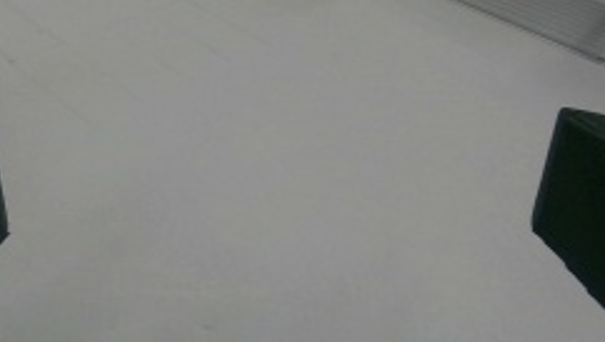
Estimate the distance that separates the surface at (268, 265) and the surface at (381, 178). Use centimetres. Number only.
7.4
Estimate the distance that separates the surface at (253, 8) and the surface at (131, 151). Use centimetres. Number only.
15.7
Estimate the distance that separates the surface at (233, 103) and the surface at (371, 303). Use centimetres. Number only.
12.4
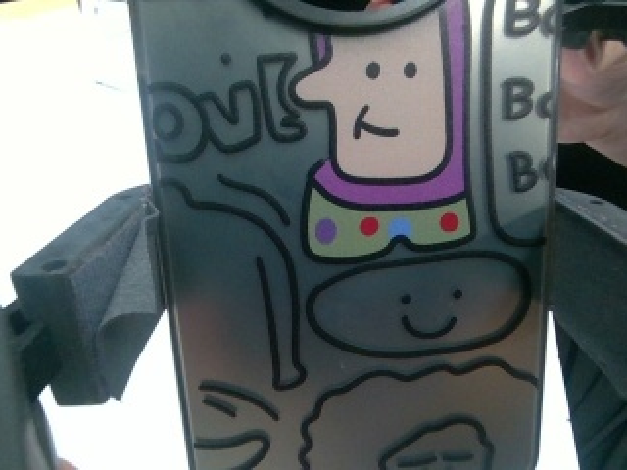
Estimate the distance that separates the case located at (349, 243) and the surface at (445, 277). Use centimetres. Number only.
1.9
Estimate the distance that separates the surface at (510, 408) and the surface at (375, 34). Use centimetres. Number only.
7.6
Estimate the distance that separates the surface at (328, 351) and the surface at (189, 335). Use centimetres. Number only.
2.6
